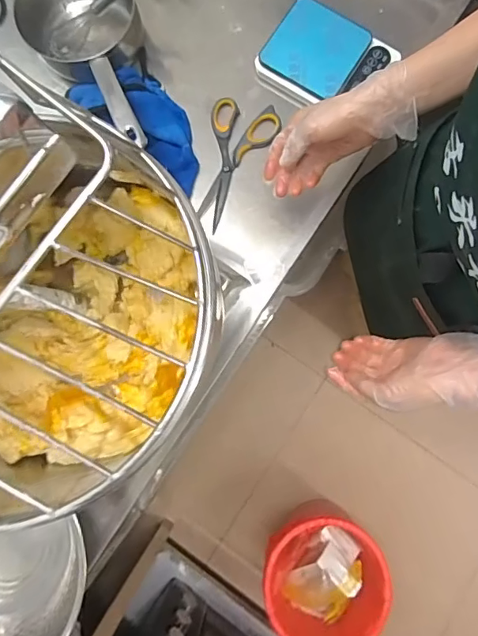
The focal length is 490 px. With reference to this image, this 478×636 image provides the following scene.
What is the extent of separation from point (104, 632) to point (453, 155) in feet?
3.27

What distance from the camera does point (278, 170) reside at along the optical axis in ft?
1.77

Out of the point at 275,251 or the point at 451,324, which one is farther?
the point at 275,251

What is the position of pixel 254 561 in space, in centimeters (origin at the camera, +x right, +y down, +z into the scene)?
(4.8, 60.9, 141.1)

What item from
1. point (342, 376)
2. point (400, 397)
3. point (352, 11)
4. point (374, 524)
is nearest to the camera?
point (400, 397)

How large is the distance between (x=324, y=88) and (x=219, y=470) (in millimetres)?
1057

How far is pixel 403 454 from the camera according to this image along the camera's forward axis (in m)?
1.48

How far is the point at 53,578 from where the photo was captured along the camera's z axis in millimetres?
677

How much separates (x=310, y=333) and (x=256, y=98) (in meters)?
0.88

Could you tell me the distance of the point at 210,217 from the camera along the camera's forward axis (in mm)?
671

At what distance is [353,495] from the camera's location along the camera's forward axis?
1.45m

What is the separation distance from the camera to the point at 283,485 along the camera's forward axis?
1.43m

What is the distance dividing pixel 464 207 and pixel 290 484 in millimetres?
1208

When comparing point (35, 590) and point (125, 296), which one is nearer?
point (125, 296)

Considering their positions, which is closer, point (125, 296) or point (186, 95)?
point (125, 296)

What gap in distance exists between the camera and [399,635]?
1.44m

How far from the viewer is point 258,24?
0.67 meters

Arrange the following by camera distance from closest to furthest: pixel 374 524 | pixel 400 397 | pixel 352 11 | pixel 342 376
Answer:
1. pixel 400 397
2. pixel 342 376
3. pixel 352 11
4. pixel 374 524

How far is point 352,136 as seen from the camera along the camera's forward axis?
47.8 cm

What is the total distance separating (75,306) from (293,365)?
101.4 centimetres

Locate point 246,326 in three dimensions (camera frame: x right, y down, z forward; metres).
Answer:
(0.012, 0.005, 0.658)

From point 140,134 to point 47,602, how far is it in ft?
1.81

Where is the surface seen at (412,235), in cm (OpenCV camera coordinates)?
(18.9, -9.1, 51.3)
